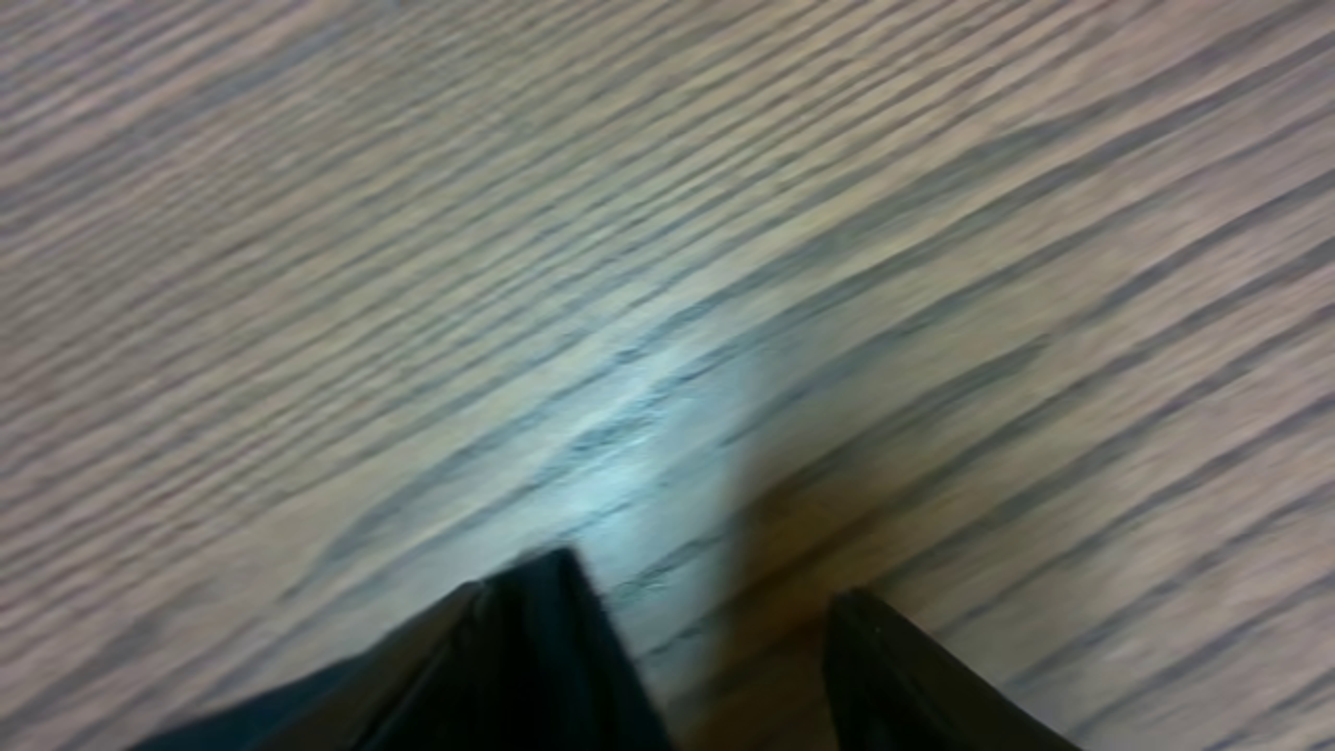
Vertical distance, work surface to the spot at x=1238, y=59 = 0.0 centimeters
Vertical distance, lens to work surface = 10.8 centimeters
